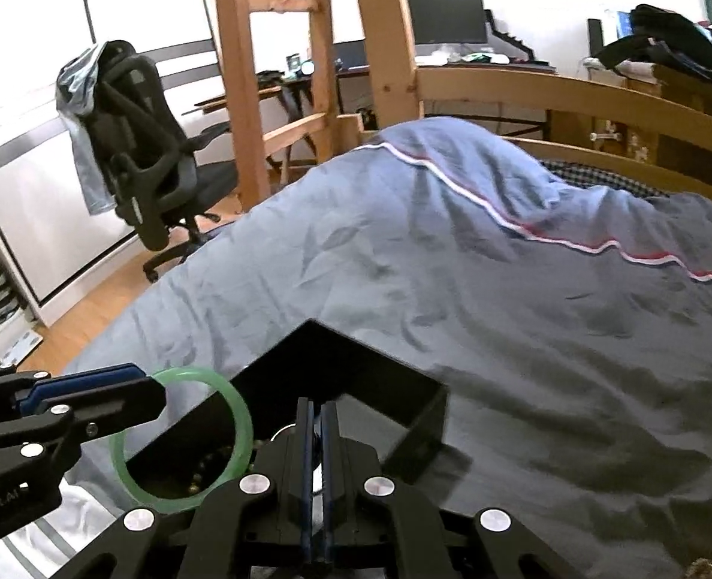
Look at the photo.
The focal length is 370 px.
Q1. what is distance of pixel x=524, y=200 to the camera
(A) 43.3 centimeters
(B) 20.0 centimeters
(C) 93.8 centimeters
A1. A

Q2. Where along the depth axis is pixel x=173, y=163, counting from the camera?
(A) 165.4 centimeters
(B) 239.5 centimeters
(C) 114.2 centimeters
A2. C

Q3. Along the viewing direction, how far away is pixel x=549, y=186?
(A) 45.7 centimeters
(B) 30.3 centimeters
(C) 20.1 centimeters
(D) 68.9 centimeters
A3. A

